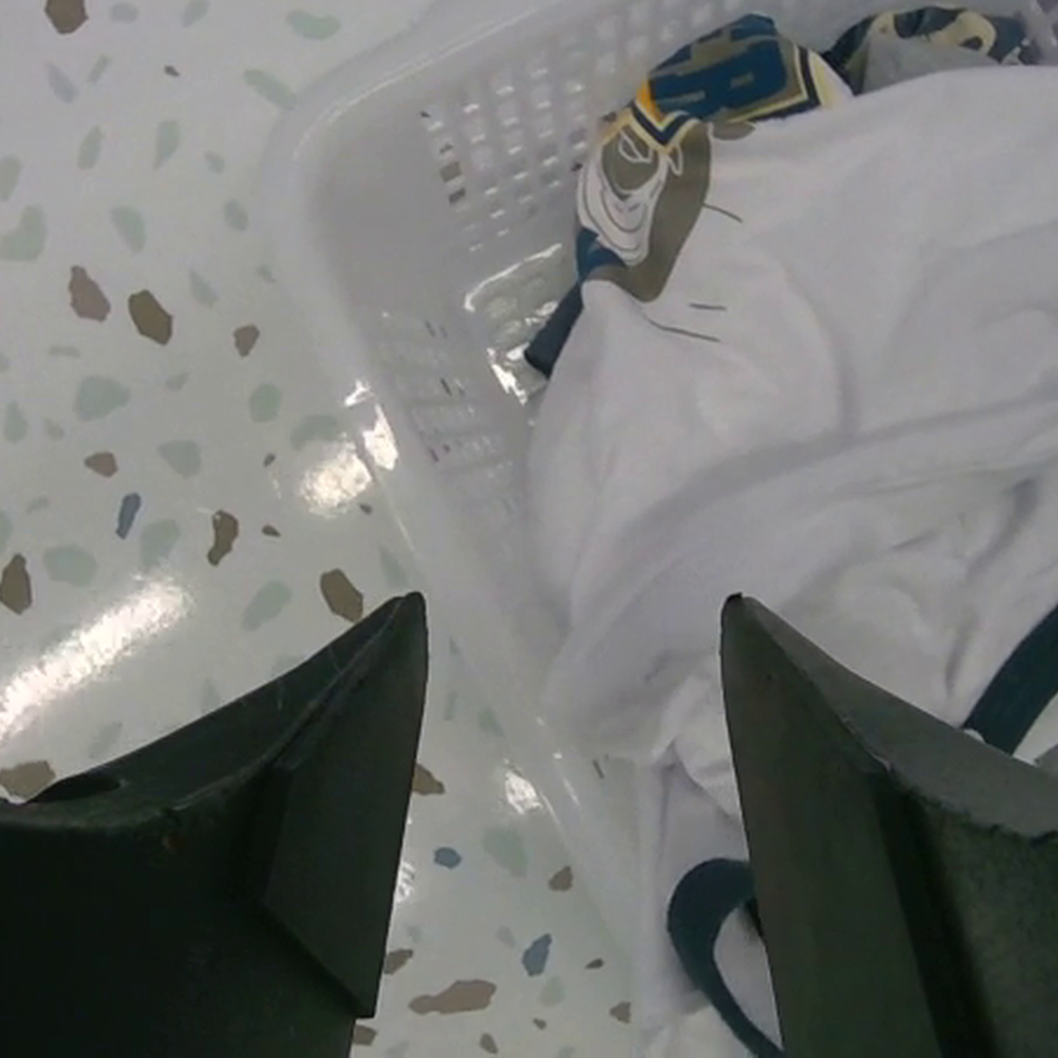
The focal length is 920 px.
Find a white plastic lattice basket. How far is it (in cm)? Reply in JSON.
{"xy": [417, 169], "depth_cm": 25.4}
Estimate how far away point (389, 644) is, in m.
0.120
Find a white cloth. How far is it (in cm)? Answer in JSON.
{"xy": [949, 279], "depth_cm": 23.9}
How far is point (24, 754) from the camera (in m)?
0.321
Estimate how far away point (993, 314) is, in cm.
23.5
